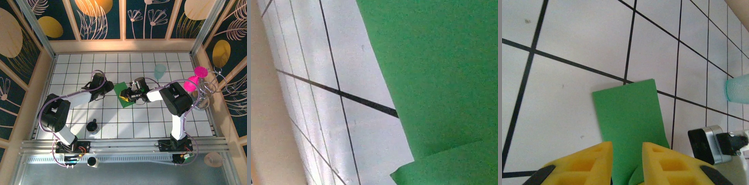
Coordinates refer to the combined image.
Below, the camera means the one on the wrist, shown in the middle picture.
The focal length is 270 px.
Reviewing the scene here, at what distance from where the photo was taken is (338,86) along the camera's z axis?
20.0cm

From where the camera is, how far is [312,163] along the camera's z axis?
1.484 ft

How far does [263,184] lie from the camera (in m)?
0.64

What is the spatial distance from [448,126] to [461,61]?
0.080 ft

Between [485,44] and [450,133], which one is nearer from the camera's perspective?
[485,44]

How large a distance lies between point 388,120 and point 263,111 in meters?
0.55

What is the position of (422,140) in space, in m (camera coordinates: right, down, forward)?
(0.020, 0.020, 0.108)

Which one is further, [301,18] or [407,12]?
[301,18]

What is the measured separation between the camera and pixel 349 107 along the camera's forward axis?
189mm

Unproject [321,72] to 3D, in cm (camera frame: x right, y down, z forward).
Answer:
(-4.4, -1.6, 23.6)

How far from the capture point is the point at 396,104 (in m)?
0.12

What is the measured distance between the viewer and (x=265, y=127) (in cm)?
62.7

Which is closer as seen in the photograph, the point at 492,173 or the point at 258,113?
the point at 492,173

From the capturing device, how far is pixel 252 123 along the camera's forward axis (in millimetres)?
617

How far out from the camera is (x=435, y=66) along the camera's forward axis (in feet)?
0.29

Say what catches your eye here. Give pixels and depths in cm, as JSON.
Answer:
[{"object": "sheet", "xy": [492, 37], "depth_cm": 6.6}]

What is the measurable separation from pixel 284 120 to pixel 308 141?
0.780ft
